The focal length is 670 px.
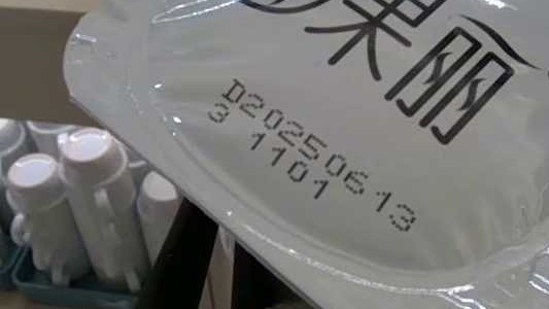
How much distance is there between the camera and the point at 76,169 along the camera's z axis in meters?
0.708

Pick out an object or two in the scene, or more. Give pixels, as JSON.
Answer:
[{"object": "white cup", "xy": [379, 66]}]

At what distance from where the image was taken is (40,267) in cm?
79.0

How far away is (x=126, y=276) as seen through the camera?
80.0cm

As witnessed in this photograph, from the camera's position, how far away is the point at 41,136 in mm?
775

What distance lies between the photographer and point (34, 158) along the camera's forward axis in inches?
30.05
